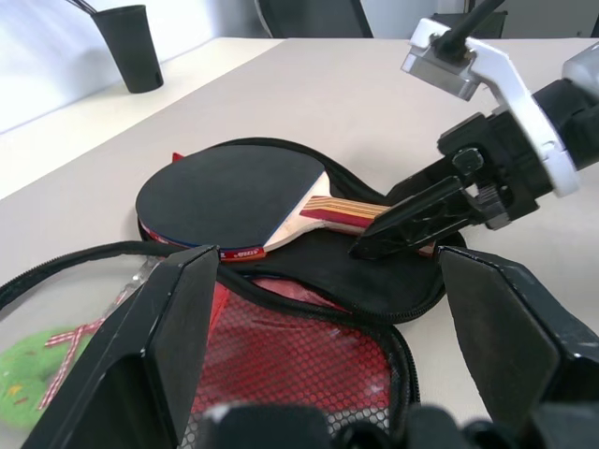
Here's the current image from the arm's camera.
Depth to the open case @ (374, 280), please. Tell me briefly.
The distance between the lens and the open case @ (374, 280) is 0.227 m.
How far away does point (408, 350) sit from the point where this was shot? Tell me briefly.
Point (408, 350) is at a depth of 0.191 m.
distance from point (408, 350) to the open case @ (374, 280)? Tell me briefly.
The actual distance between point (408, 350) and the open case @ (374, 280) is close to 0.049 m.
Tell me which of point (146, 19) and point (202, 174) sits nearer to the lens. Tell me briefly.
Checking point (146, 19) against point (202, 174), the one with less depth is point (202, 174).
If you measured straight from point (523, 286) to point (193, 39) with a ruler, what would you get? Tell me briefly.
The straight-line distance between point (523, 286) and point (193, 39) is 0.883 m.
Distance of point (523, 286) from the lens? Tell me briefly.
Seen from the camera, point (523, 286) lies at a depth of 0.071 m.
